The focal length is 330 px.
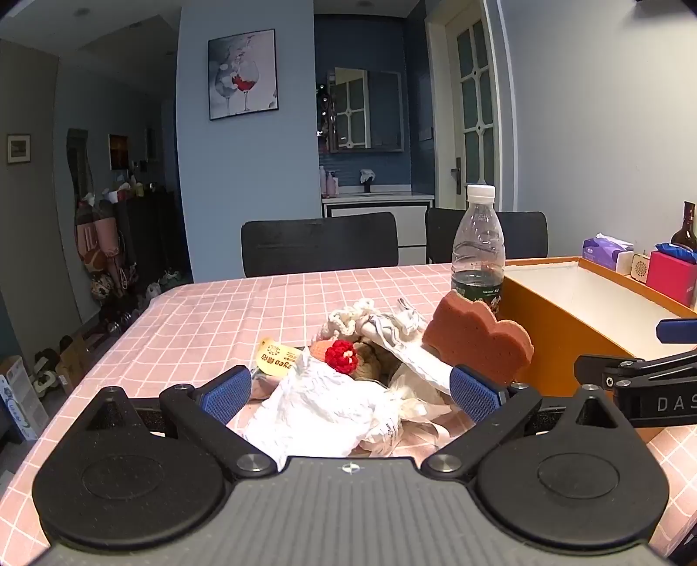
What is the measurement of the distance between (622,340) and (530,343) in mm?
224

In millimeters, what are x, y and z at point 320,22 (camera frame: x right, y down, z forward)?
(-251, -2205, 2013)

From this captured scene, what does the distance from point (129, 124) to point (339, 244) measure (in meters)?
3.573

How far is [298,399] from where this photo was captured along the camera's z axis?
251 mm

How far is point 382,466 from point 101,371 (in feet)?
1.703

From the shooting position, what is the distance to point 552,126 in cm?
93.8

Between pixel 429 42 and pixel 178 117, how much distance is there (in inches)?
68.83

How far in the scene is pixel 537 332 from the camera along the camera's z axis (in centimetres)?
28.6

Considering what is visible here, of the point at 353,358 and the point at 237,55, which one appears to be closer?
the point at 353,358

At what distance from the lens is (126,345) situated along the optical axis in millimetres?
470

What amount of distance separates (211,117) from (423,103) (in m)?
1.496

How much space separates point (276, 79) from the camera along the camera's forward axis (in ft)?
5.497

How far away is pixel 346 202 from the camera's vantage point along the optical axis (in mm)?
2122

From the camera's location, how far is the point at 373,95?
2.325m

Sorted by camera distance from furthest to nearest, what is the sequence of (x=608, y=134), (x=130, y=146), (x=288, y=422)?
(x=130, y=146)
(x=608, y=134)
(x=288, y=422)

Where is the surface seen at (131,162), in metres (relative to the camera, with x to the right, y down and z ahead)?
(-2.484, -1.445, 2.883)

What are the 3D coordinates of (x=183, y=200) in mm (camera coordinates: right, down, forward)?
(-1092, -588, 1878)

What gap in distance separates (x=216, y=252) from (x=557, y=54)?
2.152 metres

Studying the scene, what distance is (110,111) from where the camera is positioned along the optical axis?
2.289 metres

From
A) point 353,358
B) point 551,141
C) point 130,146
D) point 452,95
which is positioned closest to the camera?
point 353,358

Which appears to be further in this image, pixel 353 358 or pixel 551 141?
pixel 551 141

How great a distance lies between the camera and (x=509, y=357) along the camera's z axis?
28.2cm

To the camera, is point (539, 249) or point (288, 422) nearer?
point (288, 422)
